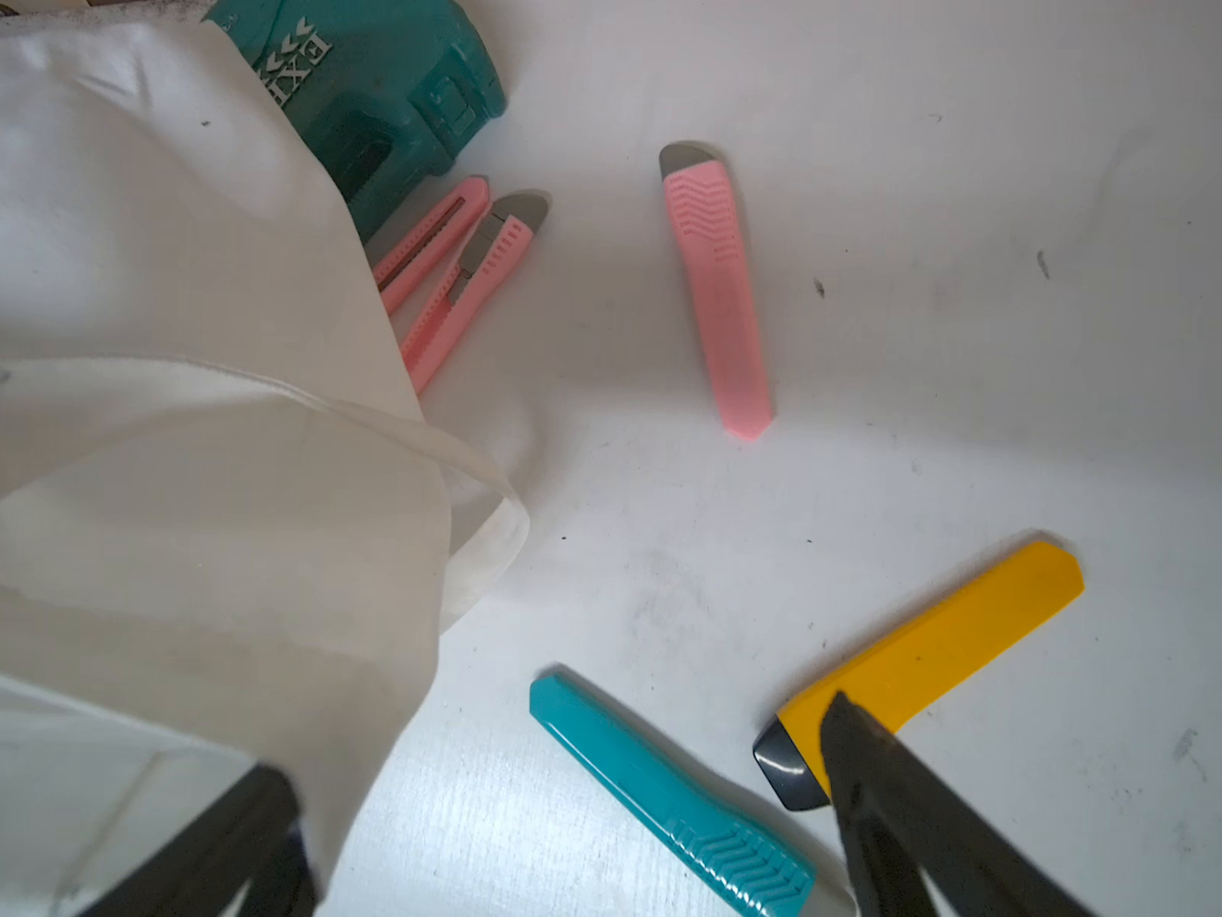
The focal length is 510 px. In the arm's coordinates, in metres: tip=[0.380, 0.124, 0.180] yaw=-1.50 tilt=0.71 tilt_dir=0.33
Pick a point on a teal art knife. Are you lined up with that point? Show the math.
Teal art knife: pixel (667, 801)
Where the gripper would land if it went straight down: (655, 638)
Error right in the picture ≈ 0.004 m
Error up in the picture ≈ -0.064 m
Picture right, in the arm's axes = (cos(yaw), sin(yaw)) = (cos(-1.50), sin(-1.50)) = (0.071, -0.997)
Picture up, in the arm's axes = (-sin(yaw), cos(yaw)) = (0.997, 0.071)
Move = error right · picture right + error up · picture up = 0.004 · (0.071, -0.997) + (-0.064) · (0.997, 0.071) = (-0.064, -0.009) m
New position = tip + move = (0.380, 0.124) + (-0.064, -0.009) = (0.316, 0.115) m
Length of the move = √((-0.064)² + (-0.009)²) = 0.065 m
Lined up (within 0.02 m)? 0.065 ≥ 0.02, so no
